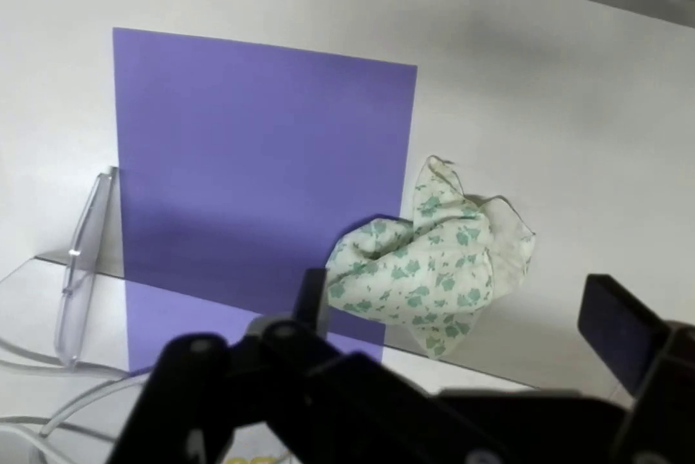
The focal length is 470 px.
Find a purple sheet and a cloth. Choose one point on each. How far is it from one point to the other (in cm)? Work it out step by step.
Purple sheet: pixel (264, 127), depth ≈ 42.6 cm
Cloth: pixel (421, 271), depth ≈ 43.8 cm
Gap across the image ≈ 19.4 cm
Depth gap = 43.8 - 42.6 = 1.2 cm
Total distance = √(gap across the image² + depth gap²) = √(19.4² + 1.2²) = 19.4 cm
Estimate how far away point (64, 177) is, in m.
0.413
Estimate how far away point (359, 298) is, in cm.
44.4
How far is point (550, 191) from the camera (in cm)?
48.8
